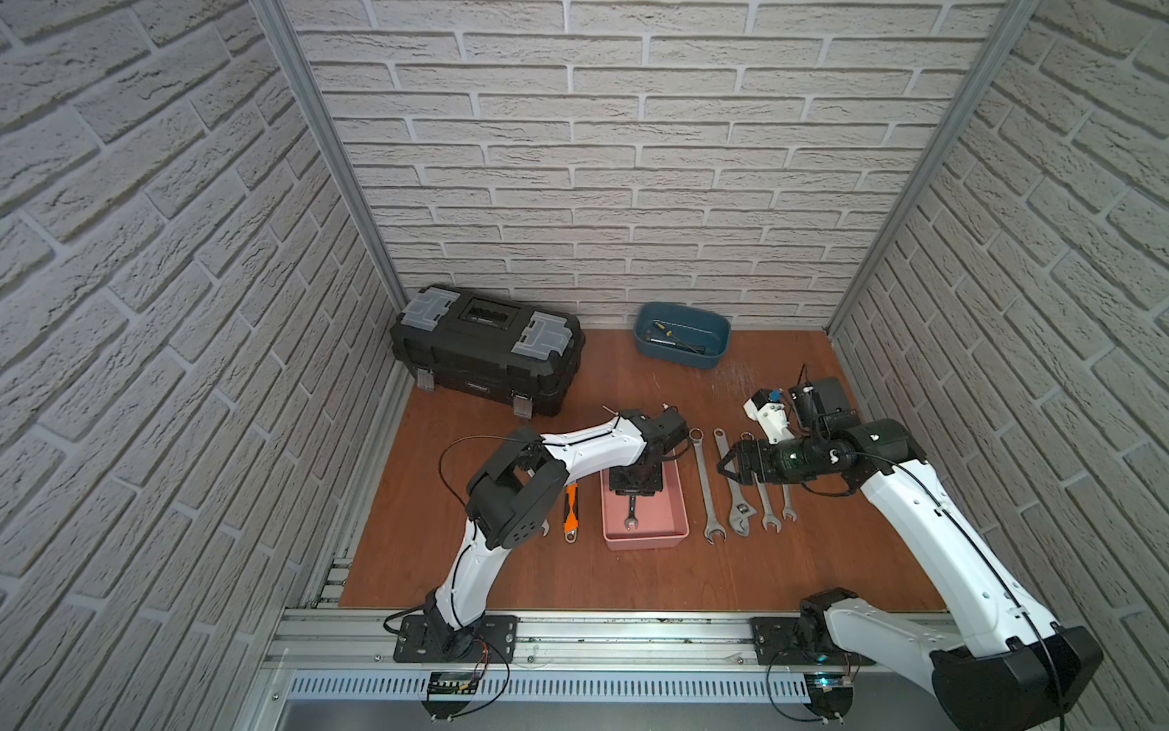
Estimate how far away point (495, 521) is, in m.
0.53
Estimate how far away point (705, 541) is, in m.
0.86
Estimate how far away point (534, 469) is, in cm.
57.0
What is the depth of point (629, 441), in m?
0.64
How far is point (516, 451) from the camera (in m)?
0.54
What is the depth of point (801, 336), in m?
1.23
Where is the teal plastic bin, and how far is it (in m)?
(688, 334), 1.214 m
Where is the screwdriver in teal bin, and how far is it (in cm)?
(660, 334), 120.8 cm
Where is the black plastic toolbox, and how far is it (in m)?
(546, 349), 0.938 m
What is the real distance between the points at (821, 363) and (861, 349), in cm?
11.1
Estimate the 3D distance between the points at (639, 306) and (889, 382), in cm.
63.1
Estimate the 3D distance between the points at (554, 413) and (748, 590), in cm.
54.3
